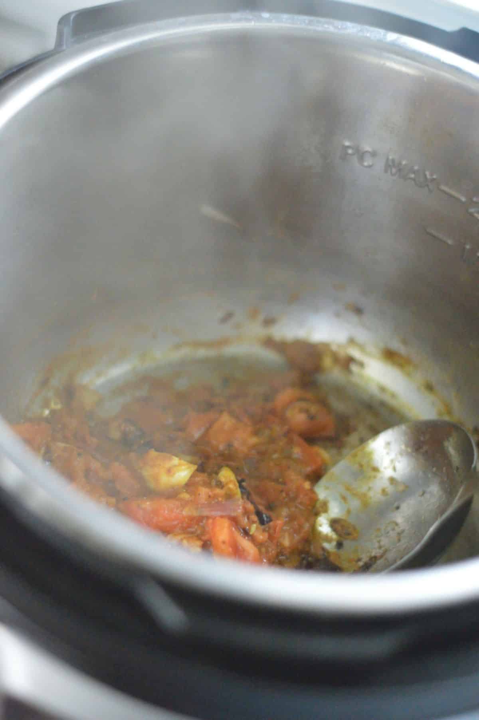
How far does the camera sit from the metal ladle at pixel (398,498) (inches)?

It's about 17.9 in away.

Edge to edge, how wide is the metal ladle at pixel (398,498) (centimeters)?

It's about 8.2 cm across.

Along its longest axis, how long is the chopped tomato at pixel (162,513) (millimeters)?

around 35 mm

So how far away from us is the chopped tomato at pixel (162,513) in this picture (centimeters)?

Approximately 42.3 cm.

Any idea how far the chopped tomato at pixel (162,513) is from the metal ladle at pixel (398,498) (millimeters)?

Best guess: 109 mm.

